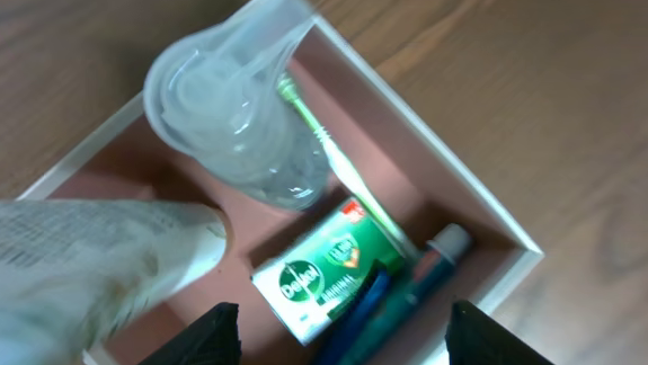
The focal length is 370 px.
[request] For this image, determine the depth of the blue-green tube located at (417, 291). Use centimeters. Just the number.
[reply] 23.2
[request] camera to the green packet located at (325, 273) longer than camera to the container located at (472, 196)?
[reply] Yes.
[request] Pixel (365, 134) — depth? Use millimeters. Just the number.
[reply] 272
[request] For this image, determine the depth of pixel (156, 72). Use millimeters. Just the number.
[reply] 106
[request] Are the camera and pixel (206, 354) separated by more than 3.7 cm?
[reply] Yes.
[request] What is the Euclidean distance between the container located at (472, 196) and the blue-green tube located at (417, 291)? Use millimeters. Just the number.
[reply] 78
